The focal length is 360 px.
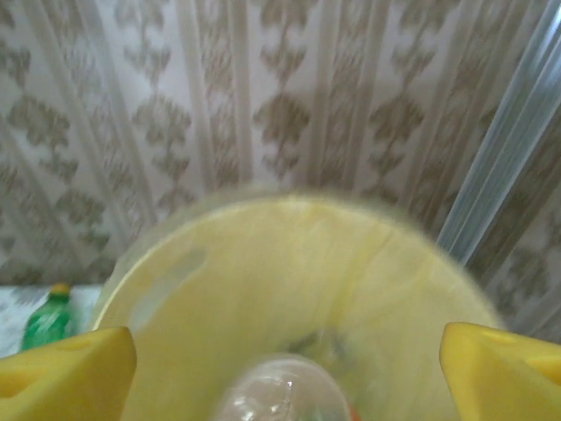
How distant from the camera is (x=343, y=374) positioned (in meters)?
0.390

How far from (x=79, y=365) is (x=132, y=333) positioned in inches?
8.36

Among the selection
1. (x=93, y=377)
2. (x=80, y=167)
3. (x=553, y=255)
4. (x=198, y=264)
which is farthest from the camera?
(x=80, y=167)

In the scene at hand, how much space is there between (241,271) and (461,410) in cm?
26.9

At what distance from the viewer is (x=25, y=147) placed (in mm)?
432

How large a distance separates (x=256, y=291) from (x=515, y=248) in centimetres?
34.4

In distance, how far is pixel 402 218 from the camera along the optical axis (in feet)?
1.809

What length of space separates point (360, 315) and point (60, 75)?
1.328 feet

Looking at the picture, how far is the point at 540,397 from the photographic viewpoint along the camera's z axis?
0.060m

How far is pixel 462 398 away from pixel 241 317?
0.304m

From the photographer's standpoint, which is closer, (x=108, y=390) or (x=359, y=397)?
(x=108, y=390)

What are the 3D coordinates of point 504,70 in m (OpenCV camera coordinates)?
(0.254, -0.159, 0.394)

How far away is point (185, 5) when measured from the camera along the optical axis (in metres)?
0.337

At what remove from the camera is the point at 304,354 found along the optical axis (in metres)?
0.405

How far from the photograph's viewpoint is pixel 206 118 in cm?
41.9

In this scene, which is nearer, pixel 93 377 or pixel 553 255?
pixel 93 377

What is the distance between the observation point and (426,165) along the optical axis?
48.3 centimetres

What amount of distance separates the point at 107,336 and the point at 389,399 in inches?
12.95

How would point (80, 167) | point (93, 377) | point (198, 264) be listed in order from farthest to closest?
point (80, 167)
point (198, 264)
point (93, 377)

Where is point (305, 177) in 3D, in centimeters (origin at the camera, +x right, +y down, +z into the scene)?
(3.5, -4.5, 48.8)

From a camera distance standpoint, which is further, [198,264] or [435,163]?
[435,163]

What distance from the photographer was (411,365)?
0.311 m

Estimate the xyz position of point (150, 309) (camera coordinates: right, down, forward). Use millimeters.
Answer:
(-102, 78, 279)
